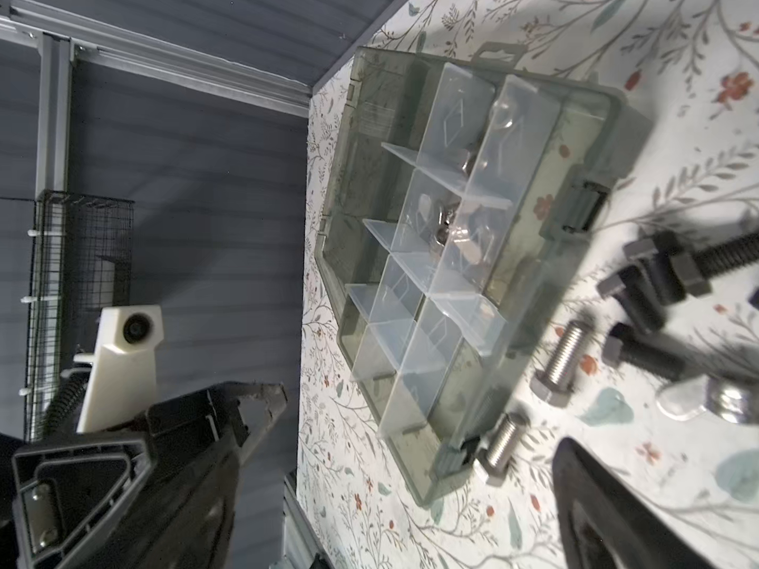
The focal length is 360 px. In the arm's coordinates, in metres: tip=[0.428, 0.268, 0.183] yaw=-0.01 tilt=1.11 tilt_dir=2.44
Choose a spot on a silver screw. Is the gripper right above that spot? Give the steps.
Silver screw: pixel (550, 382)
Going straight down, the gripper lands at: (658, 384)
Offset right in the picture: about -0.057 m
Offset up in the picture: about -0.007 m
Picture right, in the arm's axes = (cos(yaw), sin(yaw)) = (cos(-0.01), sin(-0.01)) = (1.000, -0.010)
Picture up, in the arm's axes = (-sin(yaw), cos(yaw)) = (0.010, 1.000)
Move = offset right * picture right + offset up * picture up = -0.057 * (1.000, -0.010) + (-0.007) * (0.010, 1.000) = (-0.057, -0.006) m
Target = tip + move = (0.428, 0.268) + (-0.057, -0.006) = (0.371, 0.262) m
Distance to move = sqrt((-0.057)^2 + (-0.006)^2) = 0.057 m
Lined up (within 0.02 m)? 0.057 >= 0.02, so no
